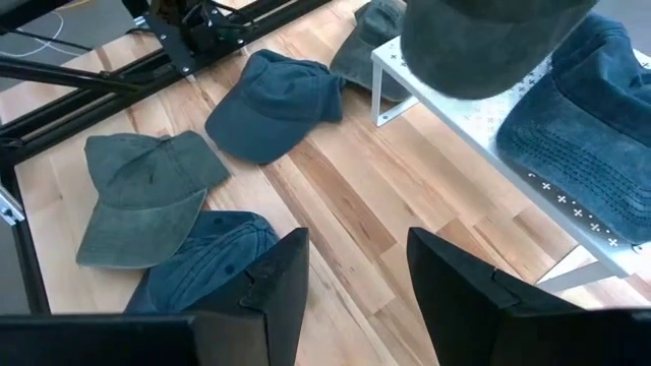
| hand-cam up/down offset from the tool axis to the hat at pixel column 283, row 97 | 0.6cm up |
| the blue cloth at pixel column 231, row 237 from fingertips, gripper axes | 12.7cm to the left, then 13.7cm down, then 23.8cm forward |
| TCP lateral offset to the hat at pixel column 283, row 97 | 8.1cm to the left |
